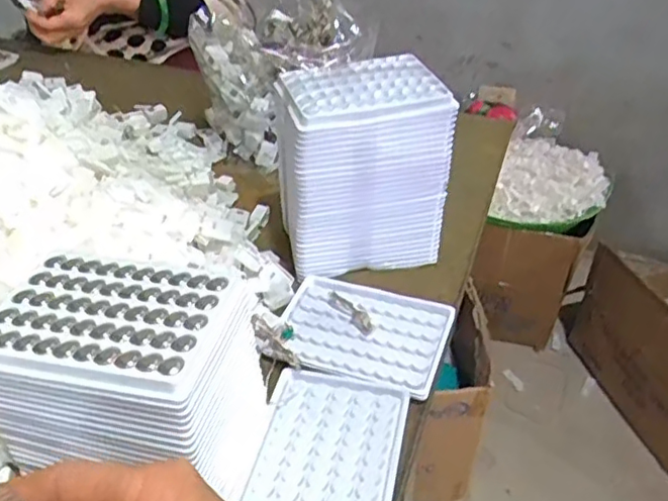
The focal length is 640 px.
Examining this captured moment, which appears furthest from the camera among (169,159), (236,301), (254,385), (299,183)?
(169,159)

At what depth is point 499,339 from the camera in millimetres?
1398

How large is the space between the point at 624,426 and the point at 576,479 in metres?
0.170

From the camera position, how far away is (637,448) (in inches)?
48.41

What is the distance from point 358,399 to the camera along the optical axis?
0.450 m

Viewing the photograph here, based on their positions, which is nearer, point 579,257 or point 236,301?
point 236,301

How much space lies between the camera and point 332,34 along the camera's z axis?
28.87 inches

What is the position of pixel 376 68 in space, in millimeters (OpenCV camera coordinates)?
(36, -153, 533)

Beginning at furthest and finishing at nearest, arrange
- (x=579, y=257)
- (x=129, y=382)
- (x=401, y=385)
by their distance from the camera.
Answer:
(x=579, y=257), (x=401, y=385), (x=129, y=382)

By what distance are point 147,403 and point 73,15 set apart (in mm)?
839

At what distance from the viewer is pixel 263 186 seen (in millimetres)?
683

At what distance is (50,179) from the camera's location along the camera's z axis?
0.529 meters

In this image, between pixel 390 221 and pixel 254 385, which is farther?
pixel 390 221

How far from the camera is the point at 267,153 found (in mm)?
698

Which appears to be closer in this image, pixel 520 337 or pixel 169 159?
pixel 169 159

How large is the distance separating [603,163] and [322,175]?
41.35 inches

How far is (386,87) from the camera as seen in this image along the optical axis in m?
0.505

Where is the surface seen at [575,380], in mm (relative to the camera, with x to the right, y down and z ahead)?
(515, 277, 1355)

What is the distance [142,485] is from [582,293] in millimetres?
1308

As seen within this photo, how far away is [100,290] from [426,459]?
2.717ft

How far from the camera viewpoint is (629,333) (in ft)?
4.072

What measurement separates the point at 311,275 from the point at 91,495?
324 millimetres

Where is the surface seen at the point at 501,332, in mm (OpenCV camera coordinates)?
(367, 180, 1391)
